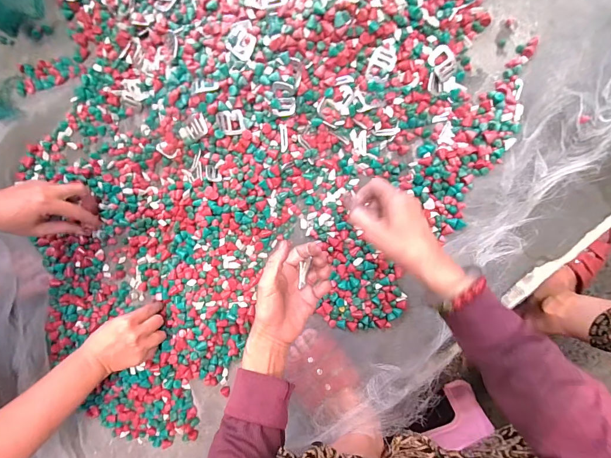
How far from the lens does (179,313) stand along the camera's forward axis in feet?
1.67

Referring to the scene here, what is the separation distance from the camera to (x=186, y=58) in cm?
48.9

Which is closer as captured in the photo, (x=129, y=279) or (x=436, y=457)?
(x=436, y=457)

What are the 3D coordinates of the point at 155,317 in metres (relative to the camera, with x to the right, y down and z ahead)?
(-0.230, 0.136, 0.484)

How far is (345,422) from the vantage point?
40.9 centimetres

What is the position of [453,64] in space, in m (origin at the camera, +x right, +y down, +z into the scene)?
(0.215, -0.238, 0.492)

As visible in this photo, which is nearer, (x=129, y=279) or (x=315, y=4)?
(x=315, y=4)

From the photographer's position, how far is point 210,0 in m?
0.50

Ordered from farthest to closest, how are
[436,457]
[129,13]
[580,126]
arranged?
[129,13], [580,126], [436,457]

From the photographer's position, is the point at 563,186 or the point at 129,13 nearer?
the point at 563,186

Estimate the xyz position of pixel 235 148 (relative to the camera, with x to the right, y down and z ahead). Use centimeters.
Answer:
(-10.8, -12.3, 49.8)

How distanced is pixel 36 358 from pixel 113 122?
41.1cm

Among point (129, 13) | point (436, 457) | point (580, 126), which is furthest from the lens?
point (129, 13)

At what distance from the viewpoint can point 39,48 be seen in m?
0.58

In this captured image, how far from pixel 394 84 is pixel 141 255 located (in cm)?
47.7

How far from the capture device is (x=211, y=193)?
50.6cm

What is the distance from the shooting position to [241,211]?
500mm

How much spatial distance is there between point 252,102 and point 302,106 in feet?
0.24

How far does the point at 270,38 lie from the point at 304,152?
0.16 metres

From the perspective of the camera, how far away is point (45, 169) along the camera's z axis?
56.5 cm

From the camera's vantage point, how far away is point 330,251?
0.50 meters

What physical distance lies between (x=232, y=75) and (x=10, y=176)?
17.04 inches

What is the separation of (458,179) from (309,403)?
0.39 meters
